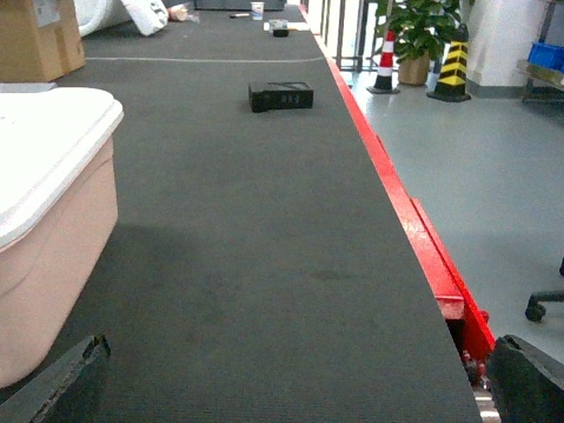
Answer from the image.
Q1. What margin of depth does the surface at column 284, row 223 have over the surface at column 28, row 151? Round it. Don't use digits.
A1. twenty-four centimetres

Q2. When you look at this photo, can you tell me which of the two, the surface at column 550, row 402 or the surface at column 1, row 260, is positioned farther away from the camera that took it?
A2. the surface at column 1, row 260

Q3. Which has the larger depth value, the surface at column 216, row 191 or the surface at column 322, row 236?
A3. the surface at column 216, row 191

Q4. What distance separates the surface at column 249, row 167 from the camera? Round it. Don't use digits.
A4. seventy-five centimetres

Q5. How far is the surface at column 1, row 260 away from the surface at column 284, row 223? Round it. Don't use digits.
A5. thirty-six centimetres

